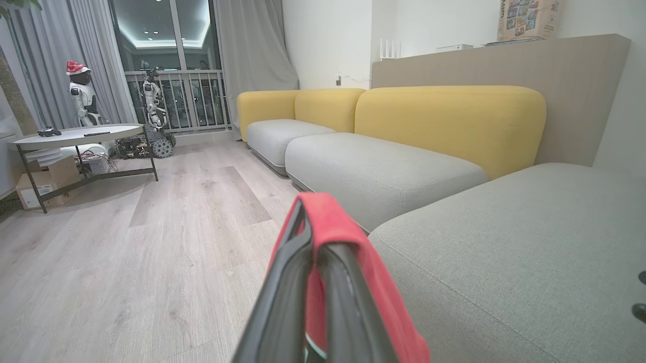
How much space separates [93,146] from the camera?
2.460 meters

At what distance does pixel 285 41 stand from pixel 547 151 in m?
3.642

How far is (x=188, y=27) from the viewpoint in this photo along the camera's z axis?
3425 mm

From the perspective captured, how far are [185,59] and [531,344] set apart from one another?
14.171ft

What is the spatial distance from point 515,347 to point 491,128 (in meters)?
0.990

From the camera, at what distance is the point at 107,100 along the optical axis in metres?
2.897

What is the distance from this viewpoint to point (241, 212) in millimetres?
1496

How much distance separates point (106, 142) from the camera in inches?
107.83

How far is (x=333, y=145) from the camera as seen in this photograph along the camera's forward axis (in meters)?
1.445

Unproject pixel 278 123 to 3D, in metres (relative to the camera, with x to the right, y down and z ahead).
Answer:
(-0.417, -0.491, 2.449)

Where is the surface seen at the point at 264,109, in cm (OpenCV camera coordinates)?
(-67.1, -75.4, 292.3)

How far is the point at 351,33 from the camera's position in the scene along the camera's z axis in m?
2.414

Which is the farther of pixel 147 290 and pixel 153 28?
pixel 153 28

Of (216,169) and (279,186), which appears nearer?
(279,186)

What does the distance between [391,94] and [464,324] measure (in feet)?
4.927

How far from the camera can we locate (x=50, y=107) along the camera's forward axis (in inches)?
98.64

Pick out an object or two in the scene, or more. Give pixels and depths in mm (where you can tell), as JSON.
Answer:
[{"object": "round low table", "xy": [81, 135], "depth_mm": 1540}, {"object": "fabric", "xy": [348, 237]}]
